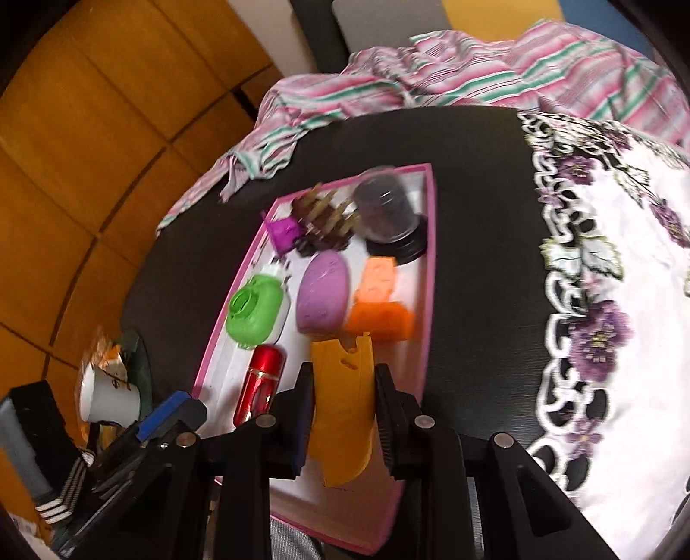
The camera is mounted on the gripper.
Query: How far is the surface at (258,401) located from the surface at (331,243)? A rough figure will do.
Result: 14 cm
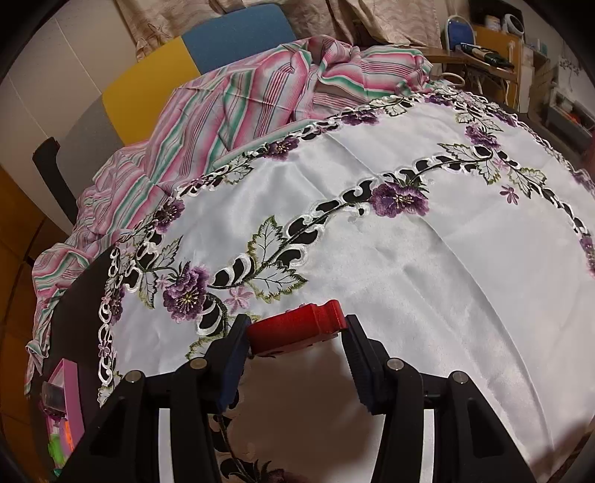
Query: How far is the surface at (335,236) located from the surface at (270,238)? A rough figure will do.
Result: 6 cm
